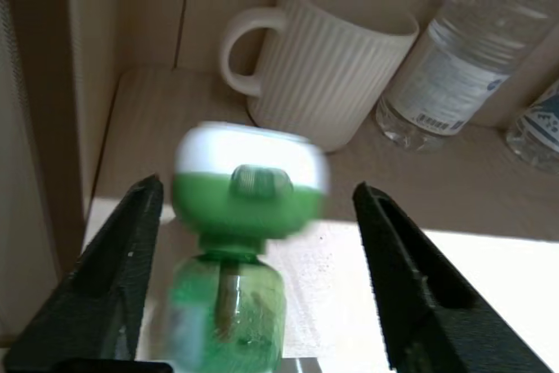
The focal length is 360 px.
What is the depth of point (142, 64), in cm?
32.1
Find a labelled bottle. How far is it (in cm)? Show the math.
Position in the image: (483, 34)
Endpoints: (429, 24), (499, 86)
Size in the image = √((499 - 429)² + (86 - 24)²) = 94 px
Actual size ≈ 7.3 cm
Depth = focal length · actual size / size in the image = 360 · 7.3 / 94 = 28.0 cm
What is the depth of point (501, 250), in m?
0.267
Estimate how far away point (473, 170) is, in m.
0.340
